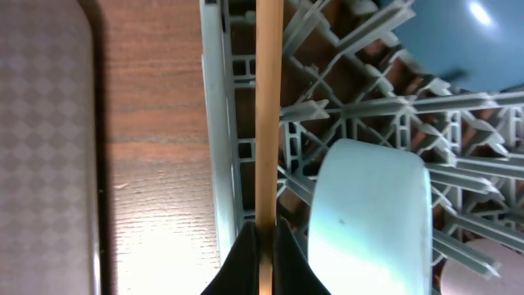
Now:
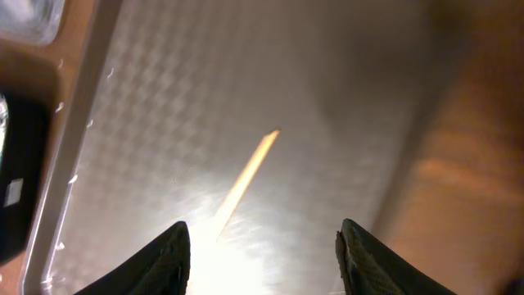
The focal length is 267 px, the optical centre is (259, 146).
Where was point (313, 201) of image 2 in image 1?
[26, 223]
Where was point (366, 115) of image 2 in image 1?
[43, 121]
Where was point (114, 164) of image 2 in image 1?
out of view
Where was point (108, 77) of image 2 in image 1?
out of view
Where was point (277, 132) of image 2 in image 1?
out of view
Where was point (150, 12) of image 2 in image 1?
out of view
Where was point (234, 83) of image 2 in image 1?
out of view
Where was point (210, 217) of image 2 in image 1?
out of view
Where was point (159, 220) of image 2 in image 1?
out of view
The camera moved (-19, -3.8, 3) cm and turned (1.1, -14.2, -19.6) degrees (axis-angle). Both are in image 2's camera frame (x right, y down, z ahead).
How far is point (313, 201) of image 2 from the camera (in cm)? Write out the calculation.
In image 1: (26, 223)
Lens distortion: small
Corrected for the turn = (26, 223) rotated by (-1.1, 14.2, 19.6) degrees = (112, 156)
Shift in x = 112 - 313 = -201 px
Pixels from centre = 112 - 259 = -147 px
Depth = (focal length × move right - pixels from centre × move ahead) / shift = (267 × (-19) - (-147) × 3) / (-201) = (-5073 - (-441)) / (-201) = -4632 / (-201) = 23.0 cm
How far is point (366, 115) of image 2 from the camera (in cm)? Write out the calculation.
In image 1: (43, 121)
Lens distortion: small
Corrected for the turn = (43, 121) rotated by (-1.1, 14.2, 19.6) degrees = (151, 78)
Shift in x = 151 - 366 = -215 px
Pixels from centre = 151 - 259 = -108 px
Depth = (focal length × move right - pixels from centre × move ahead) / shift = (267 × (-19) - (-108) × 3) / (-215) = (-5073 - (-324)) / (-215) = -4749 / (-215) = 22.1 cm
